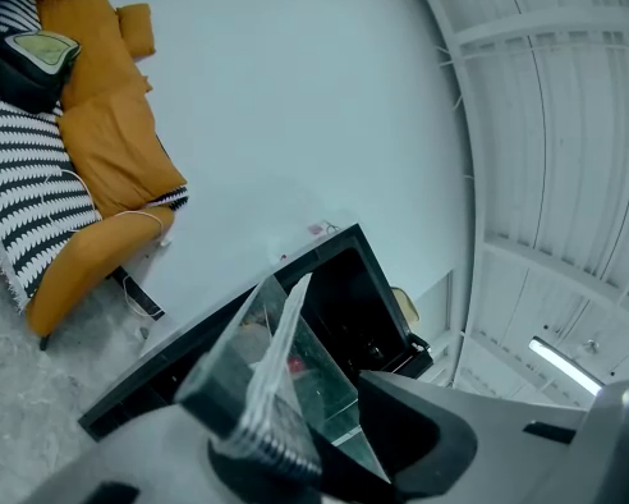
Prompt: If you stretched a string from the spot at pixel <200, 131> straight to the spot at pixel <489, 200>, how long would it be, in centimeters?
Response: Approximately 229.8 centimeters.

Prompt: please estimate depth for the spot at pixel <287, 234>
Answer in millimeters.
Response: I'd say 1065 millimeters.

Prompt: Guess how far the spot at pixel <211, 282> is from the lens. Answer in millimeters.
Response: Its depth is about 999 millimeters.

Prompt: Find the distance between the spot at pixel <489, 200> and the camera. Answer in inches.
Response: About 56.8 inches.

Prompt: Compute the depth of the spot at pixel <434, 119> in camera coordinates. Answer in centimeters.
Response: About 117.5 centimeters from the camera.

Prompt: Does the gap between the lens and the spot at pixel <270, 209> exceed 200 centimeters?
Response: no

